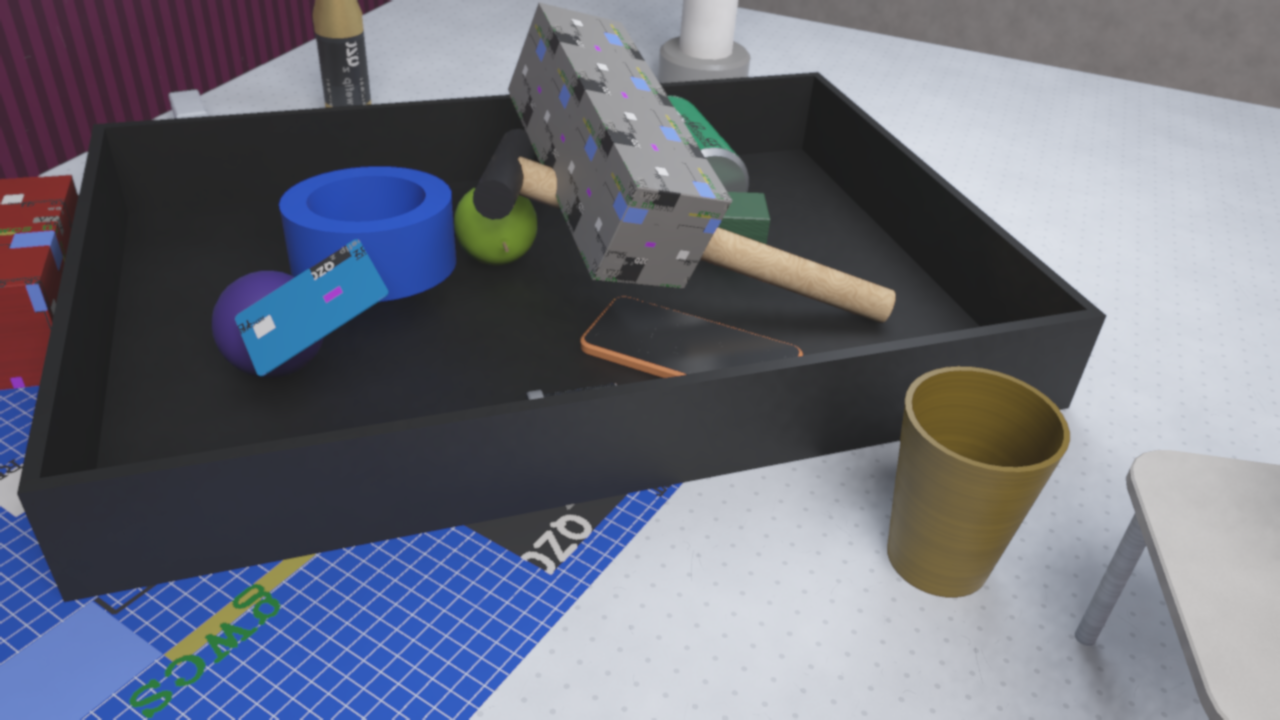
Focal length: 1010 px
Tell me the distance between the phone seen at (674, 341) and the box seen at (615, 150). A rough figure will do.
14 centimeters
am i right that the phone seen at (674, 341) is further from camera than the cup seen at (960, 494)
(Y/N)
Y
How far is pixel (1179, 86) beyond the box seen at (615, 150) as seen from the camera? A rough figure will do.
225 centimeters
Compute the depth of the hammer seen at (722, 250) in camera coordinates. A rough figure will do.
70 centimeters
